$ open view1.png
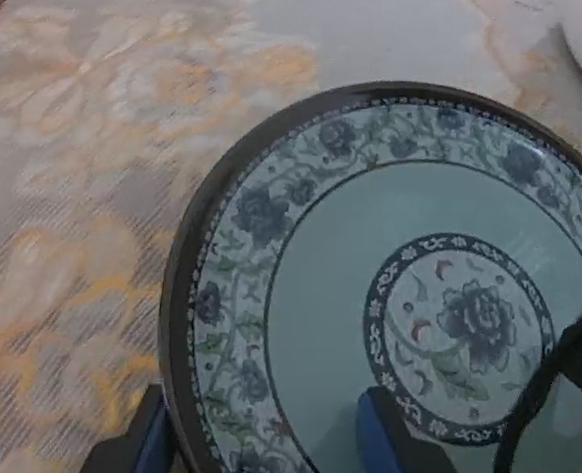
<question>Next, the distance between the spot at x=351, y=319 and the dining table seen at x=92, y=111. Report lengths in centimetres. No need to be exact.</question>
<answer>12 centimeters.</answer>
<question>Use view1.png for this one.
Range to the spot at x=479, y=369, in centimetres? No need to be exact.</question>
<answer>13 centimeters.</answer>
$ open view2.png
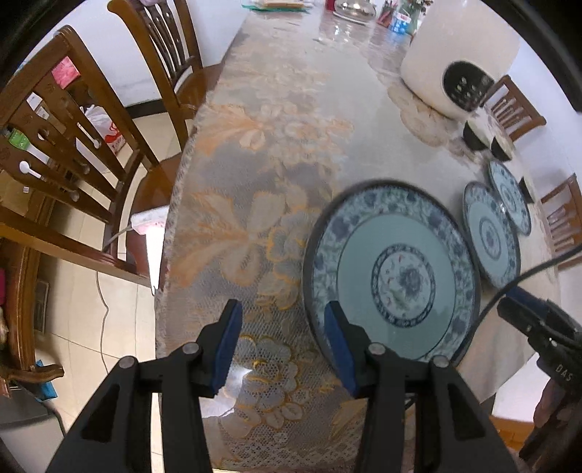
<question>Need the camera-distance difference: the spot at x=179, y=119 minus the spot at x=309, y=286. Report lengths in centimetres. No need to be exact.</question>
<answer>54 centimeters.</answer>
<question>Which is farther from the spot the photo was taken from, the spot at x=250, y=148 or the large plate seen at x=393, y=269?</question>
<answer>The spot at x=250, y=148.</answer>
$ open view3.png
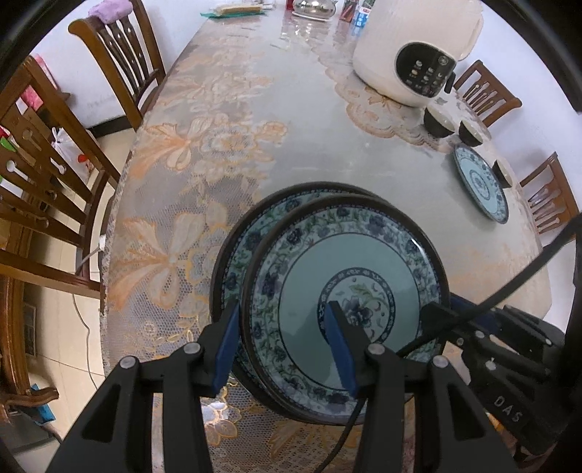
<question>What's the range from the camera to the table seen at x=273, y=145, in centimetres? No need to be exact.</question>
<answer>20 centimeters.</answer>
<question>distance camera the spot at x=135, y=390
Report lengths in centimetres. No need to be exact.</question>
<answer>5 centimeters.</answer>
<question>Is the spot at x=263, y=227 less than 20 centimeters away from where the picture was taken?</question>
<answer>Yep.</answer>
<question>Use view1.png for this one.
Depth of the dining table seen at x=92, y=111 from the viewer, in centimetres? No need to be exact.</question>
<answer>17 centimeters.</answer>
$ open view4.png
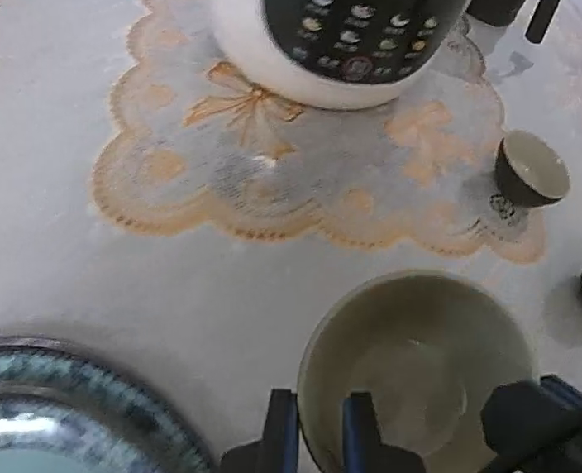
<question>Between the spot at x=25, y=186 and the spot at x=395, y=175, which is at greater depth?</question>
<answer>The spot at x=395, y=175.</answer>
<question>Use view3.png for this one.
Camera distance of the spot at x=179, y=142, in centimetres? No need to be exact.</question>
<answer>19 centimeters.</answer>
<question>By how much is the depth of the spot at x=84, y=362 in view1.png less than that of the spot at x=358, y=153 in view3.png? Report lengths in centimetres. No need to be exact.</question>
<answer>9 centimeters.</answer>
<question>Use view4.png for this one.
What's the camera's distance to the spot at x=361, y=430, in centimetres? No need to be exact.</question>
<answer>10 centimeters.</answer>
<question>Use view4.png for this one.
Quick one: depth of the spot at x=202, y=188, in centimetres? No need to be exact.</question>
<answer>27 centimeters.</answer>
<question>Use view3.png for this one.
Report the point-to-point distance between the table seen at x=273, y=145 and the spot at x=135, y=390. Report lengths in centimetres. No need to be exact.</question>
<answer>21 centimeters.</answer>
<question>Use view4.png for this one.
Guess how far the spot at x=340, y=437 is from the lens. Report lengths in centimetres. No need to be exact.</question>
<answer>12 centimeters.</answer>
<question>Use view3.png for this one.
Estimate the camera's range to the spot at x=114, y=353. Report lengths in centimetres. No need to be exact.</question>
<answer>12 centimeters.</answer>
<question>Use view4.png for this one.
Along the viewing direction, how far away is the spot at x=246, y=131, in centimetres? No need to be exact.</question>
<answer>30 centimeters.</answer>
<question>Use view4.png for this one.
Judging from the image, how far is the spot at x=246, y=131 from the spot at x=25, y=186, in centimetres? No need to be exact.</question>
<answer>13 centimeters.</answer>
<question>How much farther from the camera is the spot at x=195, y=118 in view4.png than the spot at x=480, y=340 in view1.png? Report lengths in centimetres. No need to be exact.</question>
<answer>16 centimeters.</answer>
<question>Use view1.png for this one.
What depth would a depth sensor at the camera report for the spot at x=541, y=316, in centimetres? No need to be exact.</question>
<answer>14 centimeters.</answer>
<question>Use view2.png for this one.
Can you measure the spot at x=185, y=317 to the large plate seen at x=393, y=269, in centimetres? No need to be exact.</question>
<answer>16 centimeters.</answer>
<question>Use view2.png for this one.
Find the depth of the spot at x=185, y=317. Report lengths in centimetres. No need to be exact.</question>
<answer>14 centimeters.</answer>
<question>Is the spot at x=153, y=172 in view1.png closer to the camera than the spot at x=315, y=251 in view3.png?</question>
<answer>Nope.</answer>
